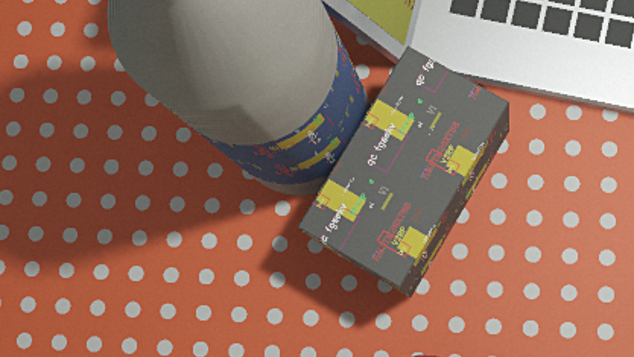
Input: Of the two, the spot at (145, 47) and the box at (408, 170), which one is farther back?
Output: box at (408, 170)
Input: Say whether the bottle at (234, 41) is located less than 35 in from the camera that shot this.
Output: yes
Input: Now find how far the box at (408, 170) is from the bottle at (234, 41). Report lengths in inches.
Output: 7.5
